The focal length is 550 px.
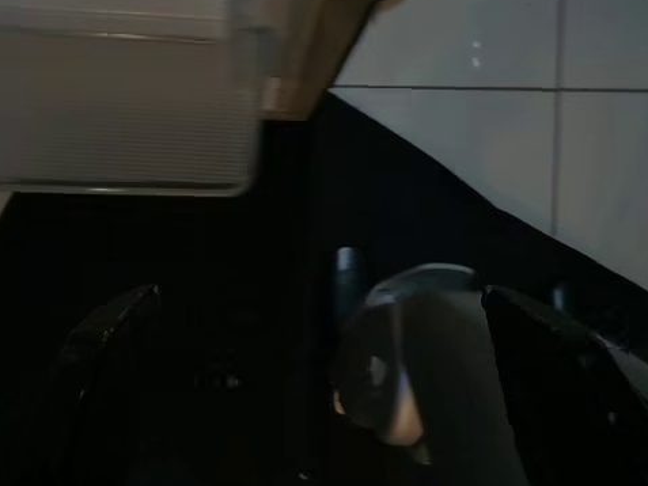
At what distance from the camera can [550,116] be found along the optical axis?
2.239ft

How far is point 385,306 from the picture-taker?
0.311 meters

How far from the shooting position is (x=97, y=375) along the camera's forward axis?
0.075 meters

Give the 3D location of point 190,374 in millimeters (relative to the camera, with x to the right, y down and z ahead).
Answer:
(-144, 142, 581)

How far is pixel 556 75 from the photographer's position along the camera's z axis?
68.6 centimetres

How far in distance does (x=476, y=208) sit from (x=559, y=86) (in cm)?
19.1

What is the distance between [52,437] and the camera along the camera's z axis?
2.60 inches

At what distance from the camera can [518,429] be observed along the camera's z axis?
0.321 feet

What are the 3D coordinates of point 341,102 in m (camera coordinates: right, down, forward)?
(0.020, -0.160, 0.620)

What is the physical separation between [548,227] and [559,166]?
0.077 m

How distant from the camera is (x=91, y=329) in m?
0.085

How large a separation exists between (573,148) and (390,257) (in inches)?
10.72

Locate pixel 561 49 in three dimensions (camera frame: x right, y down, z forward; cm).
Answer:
(29.3, -24.0, 68.8)

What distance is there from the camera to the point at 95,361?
7.5cm

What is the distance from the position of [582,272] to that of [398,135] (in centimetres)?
27.9

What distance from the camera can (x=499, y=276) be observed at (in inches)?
25.91
